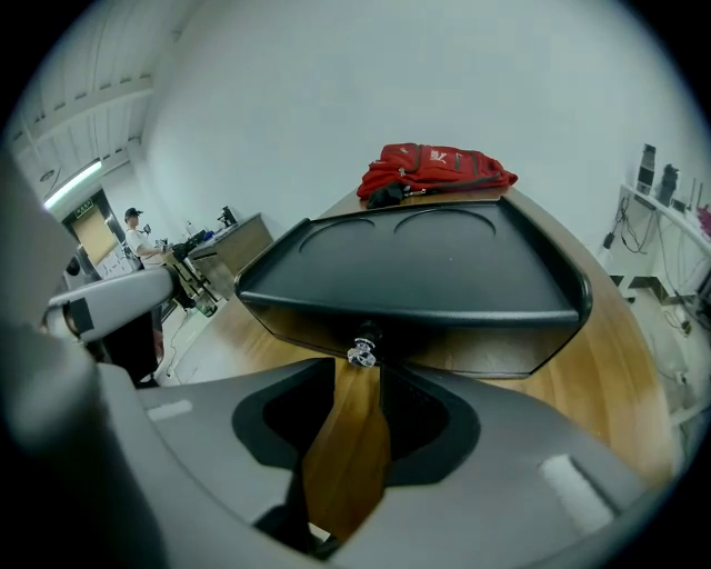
<question>More than 2in between the camera and the small metal knob @ column 360, row 353? (yes/no)</question>
<answer>yes</answer>
<question>Which one is farther, camera-wise: pixel column 472, row 176 or pixel column 477, row 198?</question>
<answer>pixel column 472, row 176</answer>
<question>The small metal knob @ column 360, row 353 from pixel column 322, row 157, distance in inches? Number only.</question>
<answer>39.6</answer>
<question>Looking at this photo, what's the depth of pixel column 228, row 209 in inches? Number only.</question>
<answer>50.2</answer>
<question>Depth estimate for pixel column 467, row 199, please. (in inches) Number only.</question>
<answer>13.4</answer>
<question>How far is pixel column 433, row 289 from where the picture was taken in inches? Number only.</question>
<answer>3.7</answer>
<question>Say the depth of pixel column 230, row 147. (in inches) Number only.</question>
<answer>33.3</answer>
<question>What's the depth of pixel column 322, row 157 in this frame in inches? Number only.</question>
<answer>30.6</answer>
